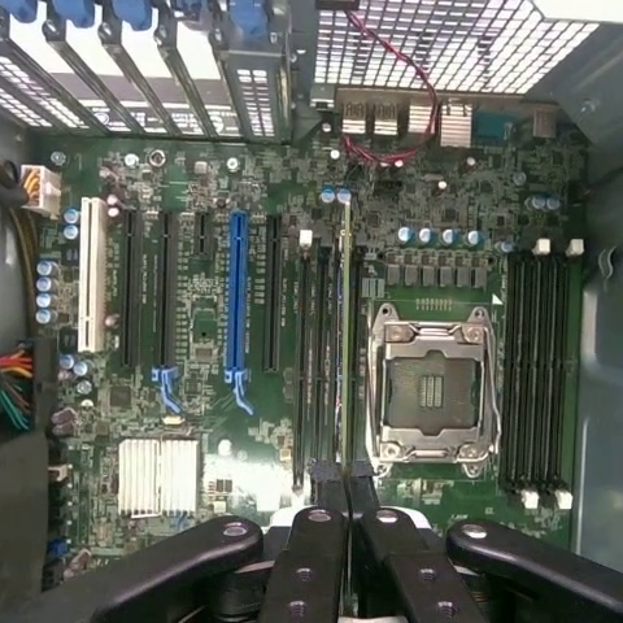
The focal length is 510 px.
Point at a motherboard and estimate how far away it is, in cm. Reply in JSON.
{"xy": [265, 310], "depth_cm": 29.9}
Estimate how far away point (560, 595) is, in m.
0.084
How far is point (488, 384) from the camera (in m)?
0.306
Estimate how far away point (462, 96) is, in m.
0.269
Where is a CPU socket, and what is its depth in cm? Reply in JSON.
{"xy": [432, 409], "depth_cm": 30.4}
